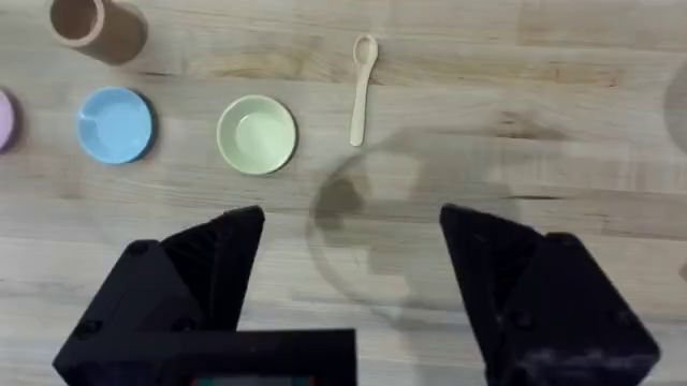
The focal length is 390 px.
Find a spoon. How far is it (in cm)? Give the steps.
Position in the image: (361, 88)
Edges: (362, 144), (366, 35)
Span in pixels = √((366 - 362)² + (144 - 35)²) = 109 px
True span ≈ 10.8 cm
Depth = focal length × true span / span in pixels = 390 × 10.8 / 109 = 38.6 cm
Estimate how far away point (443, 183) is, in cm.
39.4
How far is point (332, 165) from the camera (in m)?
0.399
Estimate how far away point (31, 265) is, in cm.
42.1
